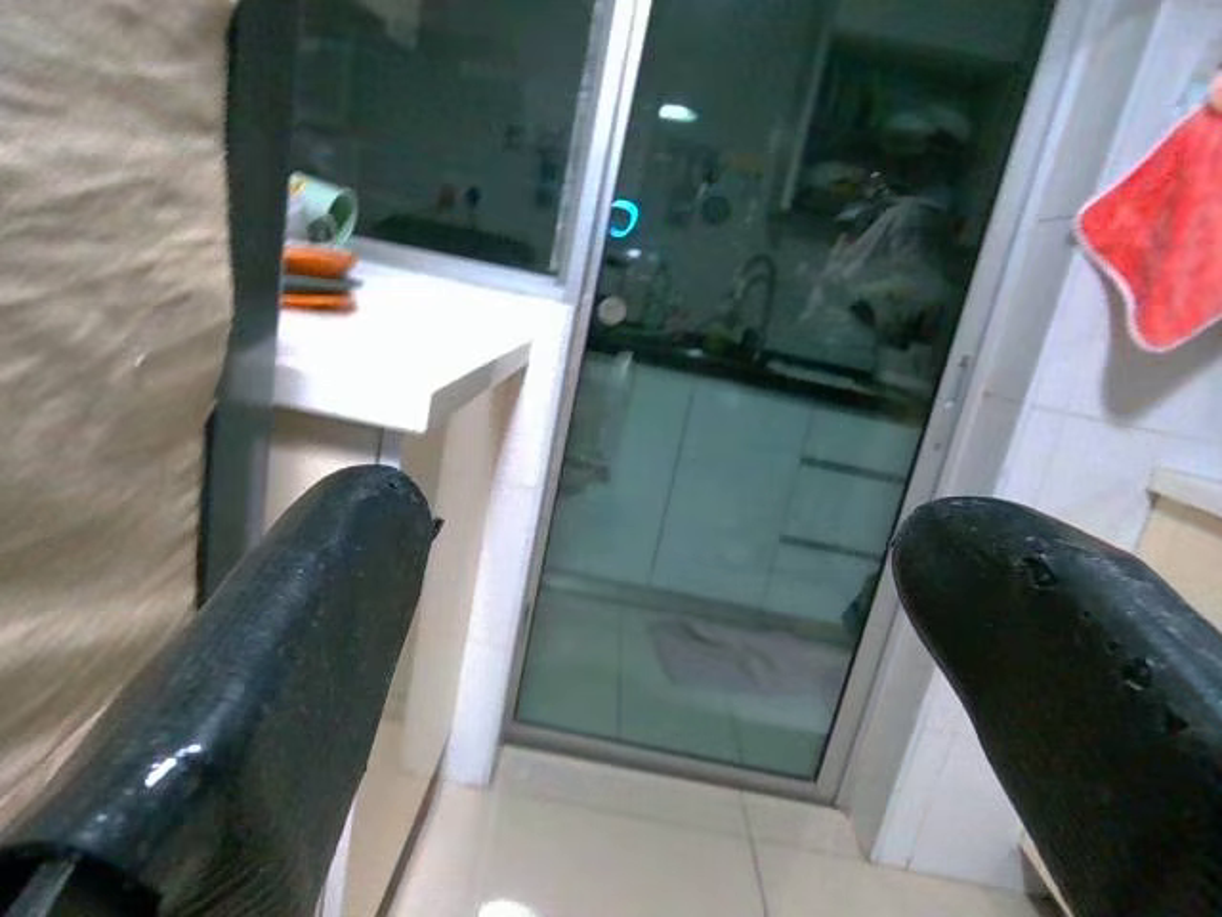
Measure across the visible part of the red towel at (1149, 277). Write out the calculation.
Physical size ≈ 22.1 cm
Endpoints: (1149, 153), (1149, 348)
Size in pixels = 348 - 153 = 195 px
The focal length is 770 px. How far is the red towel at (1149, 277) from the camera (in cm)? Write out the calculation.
Depth = focal length * physical size / size in pixels = 770 * 22.1 / 195 = 87.3 cm
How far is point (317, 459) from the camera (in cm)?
62.6
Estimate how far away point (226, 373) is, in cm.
39.0
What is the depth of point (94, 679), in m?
0.34
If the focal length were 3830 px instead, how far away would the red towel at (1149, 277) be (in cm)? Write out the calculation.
Depth = focal length * physical size / size in pixels = 3830 * 22.1 / 195 = 434.1 cm
